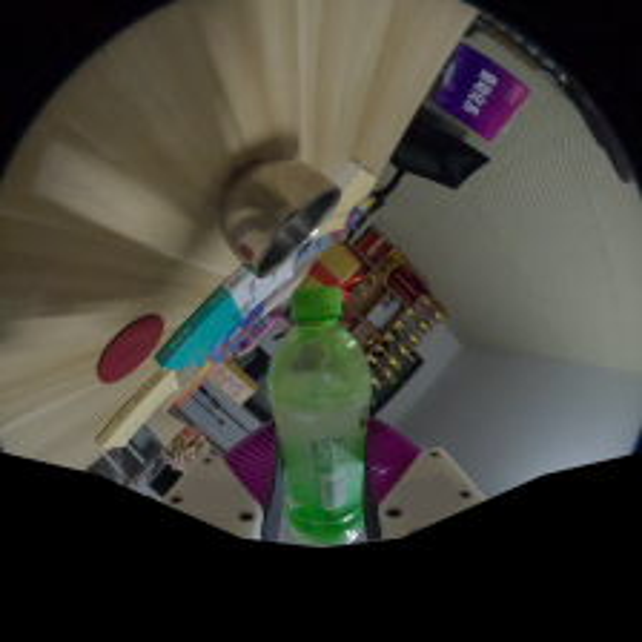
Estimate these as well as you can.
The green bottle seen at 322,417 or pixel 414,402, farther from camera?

pixel 414,402

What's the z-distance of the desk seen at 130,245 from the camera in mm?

104 millimetres

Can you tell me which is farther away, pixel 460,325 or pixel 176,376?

pixel 460,325

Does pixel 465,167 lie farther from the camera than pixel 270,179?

yep

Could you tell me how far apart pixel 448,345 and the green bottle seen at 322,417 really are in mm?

3948 millimetres

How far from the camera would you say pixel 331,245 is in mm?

678 millimetres

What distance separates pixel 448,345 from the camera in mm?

3517 millimetres

